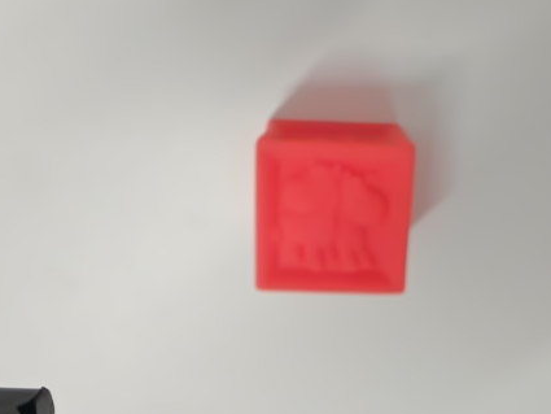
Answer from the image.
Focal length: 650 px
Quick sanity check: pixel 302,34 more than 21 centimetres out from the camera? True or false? true
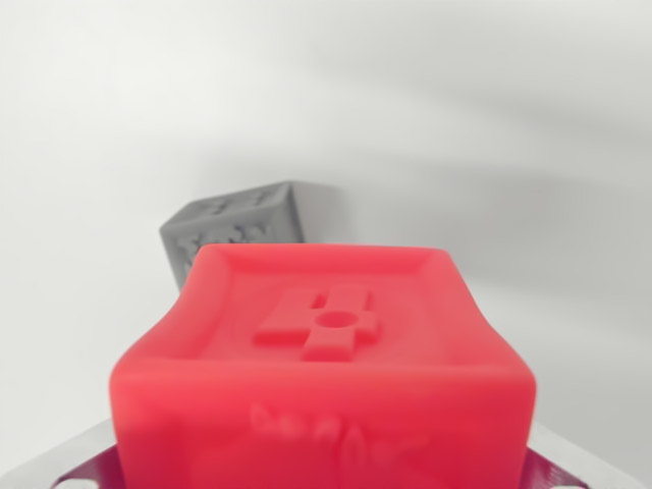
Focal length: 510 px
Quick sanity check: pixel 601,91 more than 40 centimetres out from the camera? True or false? false
